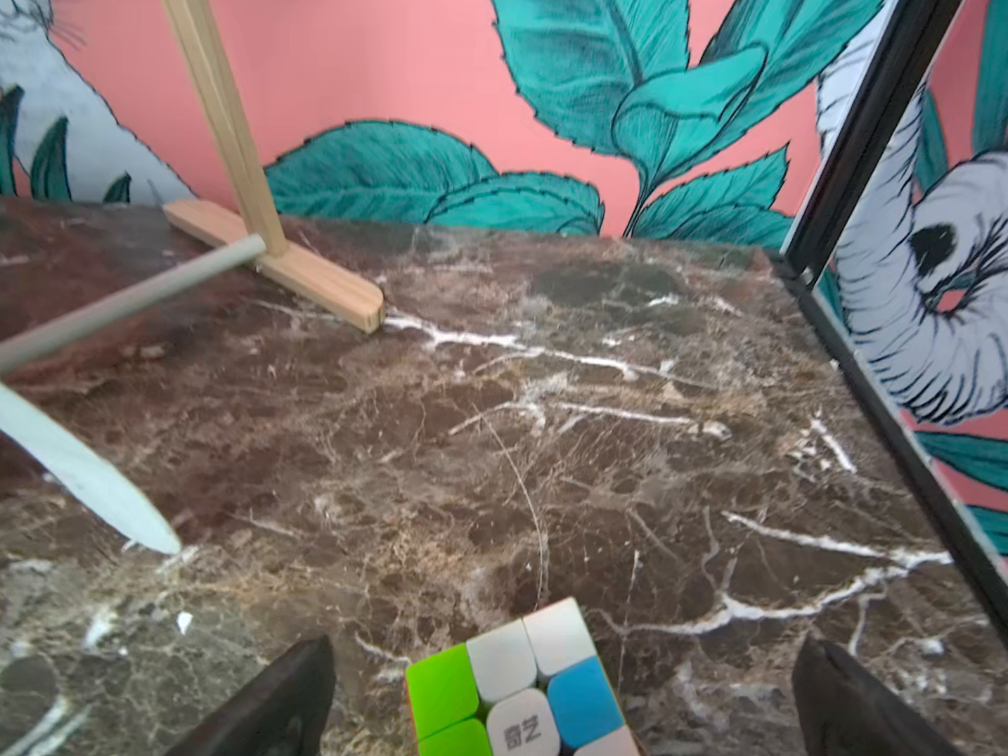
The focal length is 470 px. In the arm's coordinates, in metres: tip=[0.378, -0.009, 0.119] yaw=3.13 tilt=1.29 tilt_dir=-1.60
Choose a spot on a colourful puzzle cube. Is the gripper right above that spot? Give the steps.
Colourful puzzle cube: at (526, 719)
Where the gripper would land: (544, 738)
Error right in the image ≈ -0.006 m
Error up in the image ≈ 0.004 m
Image right, in the arm's axes = (cos(yaw), sin(yaw)) = (cos(3.13), sin(3.13)) = (-1.000, 0.012)
Image up, in the arm's axes = (-sin(yaw), cos(yaw)) = (-0.012, -1.000)
Move = error right · image right + error up · image up = -0.006 · (-1.000, 0.012) + 0.004 · (-0.012, -1.000) = (0.006, -0.004) m
Goal = tip + move = (0.378, -0.009) + (0.006, -0.004) = (0.384, -0.013) m
Distance to move = √(0.006² + (-0.004)²) = 0.007 m
Lined up (within 0.02 m)? 0.007 < 0.02, so yes
